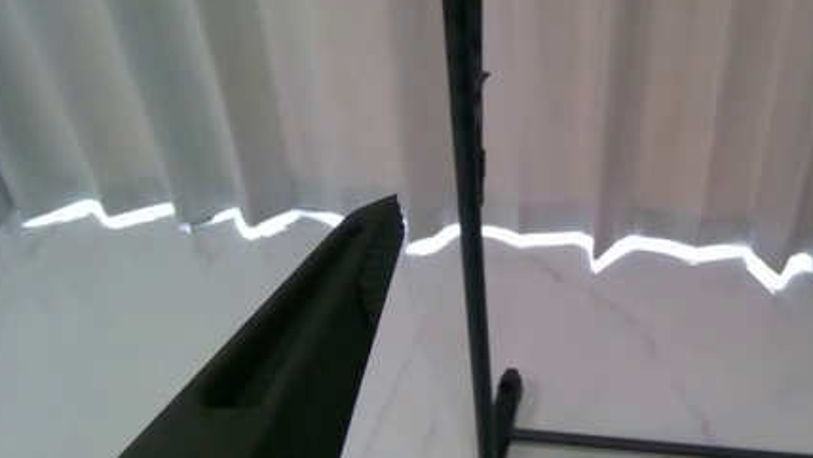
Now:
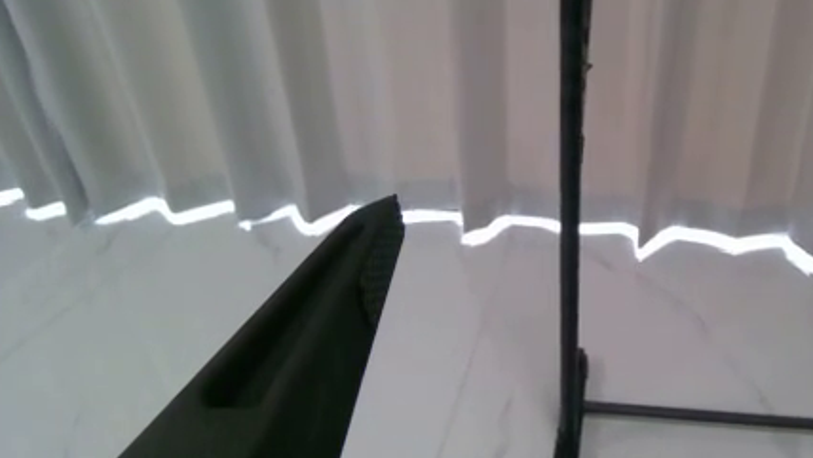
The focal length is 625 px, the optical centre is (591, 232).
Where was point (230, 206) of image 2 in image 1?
[169, 208]
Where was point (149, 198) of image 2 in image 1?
[83, 200]
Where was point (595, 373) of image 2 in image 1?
[529, 396]
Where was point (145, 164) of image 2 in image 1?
[76, 165]
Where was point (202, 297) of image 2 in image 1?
[126, 307]
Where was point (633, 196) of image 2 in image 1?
[587, 204]
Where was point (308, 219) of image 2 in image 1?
[251, 223]
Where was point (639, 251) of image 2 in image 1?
[594, 263]
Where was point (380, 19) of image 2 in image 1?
[317, 17]
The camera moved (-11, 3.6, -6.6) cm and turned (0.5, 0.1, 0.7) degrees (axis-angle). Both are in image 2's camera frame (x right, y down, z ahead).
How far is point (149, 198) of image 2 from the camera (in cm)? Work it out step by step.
Same point in image 1: (83, 200)
Lens distortion: too large to triangulate
Depth ≈ 148.4 cm
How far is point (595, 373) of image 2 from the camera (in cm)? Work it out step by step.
Same point in image 1: (529, 396)
Lens distortion: small
With the camera's turn undone = (529, 396) rotated by (-0.5, -0.1, -0.7) degrees = (530, 403)
Parallax in x = 530 - 595 = -65 px
Pixels from centre = 530 - 591 = -61 px
Depth = (focal length · move right - pixels from centre · move ahead) / parallax = (625 · (-11) - (-61) · (-6.6)) / (-65) = (-6875 - 402.6) / (-65) = -7277.6 / (-65) = 112.0 cm
